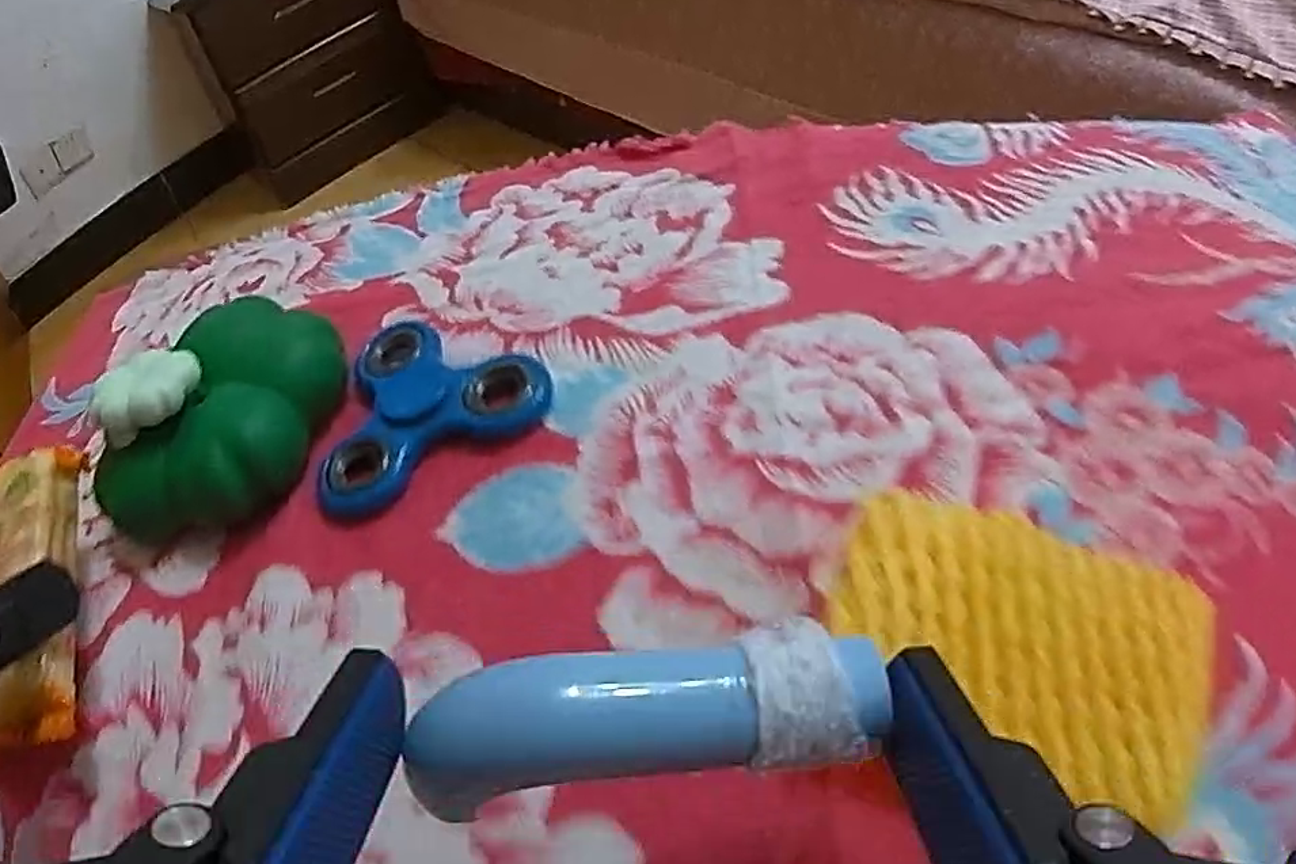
[request] Would the blue handle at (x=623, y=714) lead if the blue handle and the blue fidget spinner got reeled in toward the camera together?
[reply] Yes
[request] If only the right half of the picture were kept, would the blue fidget spinner be cropped out?
[reply] Yes
[request] If the camera turned toward the blue fidget spinner and badly overshot, from which edge of the view would the blue fidget spinner leave, left or right?
[reply] Right
[request] Using a camera frame where z increases straight out from the lens, is the z value of the blue fidget spinner larger than that of the blue handle?
[reply] Yes
